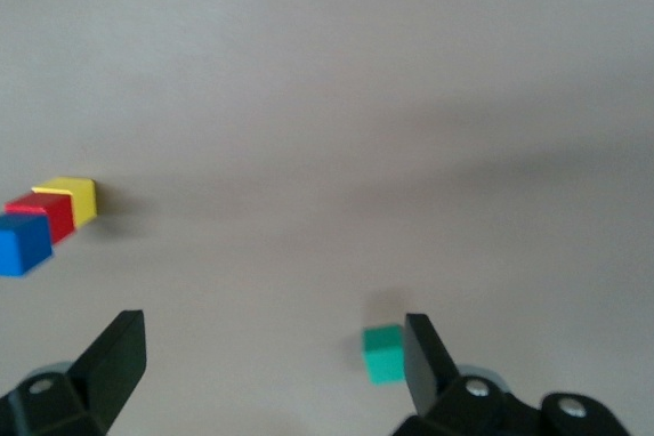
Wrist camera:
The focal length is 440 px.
- How far forward is the blue block at (x=10, y=242), measured from the fingertips along where the gripper points?
(A) 10.1 inches
(B) 5.9 inches
- (A)
- How far forward is the red block at (x=56, y=207), measured from the fingertips along where the gripper points?
(A) 12.8 inches
(B) 3.9 inches
(C) 7.1 inches
(D) 23.3 inches
- (A)
- What lateral correction lines the TCP up with the red block at (x=56, y=207)?
(A) left: 10.5 inches
(B) right: 10.5 inches
- (A)
